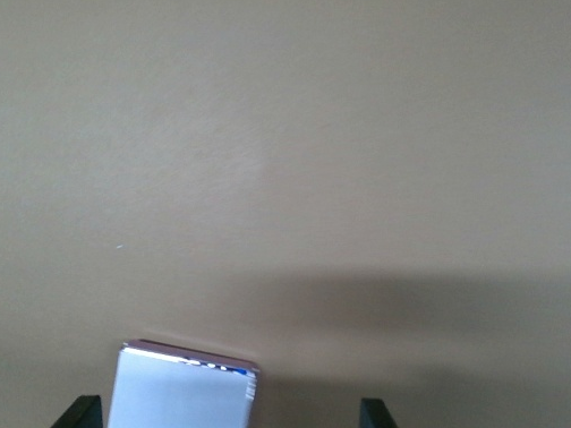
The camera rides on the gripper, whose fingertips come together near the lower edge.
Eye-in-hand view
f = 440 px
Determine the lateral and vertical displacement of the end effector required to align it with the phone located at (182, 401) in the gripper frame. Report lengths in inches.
1.3 inches left / 1.1 inches down.
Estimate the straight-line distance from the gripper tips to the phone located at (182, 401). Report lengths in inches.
3.1 inches.
